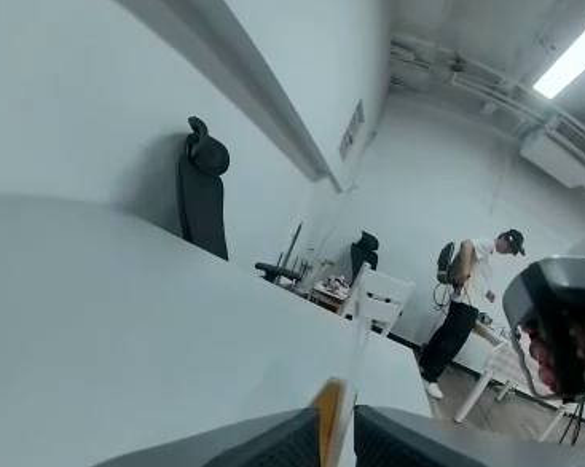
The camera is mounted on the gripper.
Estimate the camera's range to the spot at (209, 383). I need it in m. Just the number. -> 0.20
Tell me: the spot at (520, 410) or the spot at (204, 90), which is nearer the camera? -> spot at (204, 90)
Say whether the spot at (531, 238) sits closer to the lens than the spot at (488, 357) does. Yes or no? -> No
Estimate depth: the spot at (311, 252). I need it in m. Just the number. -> 2.69
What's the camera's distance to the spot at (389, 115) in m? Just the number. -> 2.65
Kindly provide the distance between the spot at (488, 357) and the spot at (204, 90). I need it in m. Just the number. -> 2.15
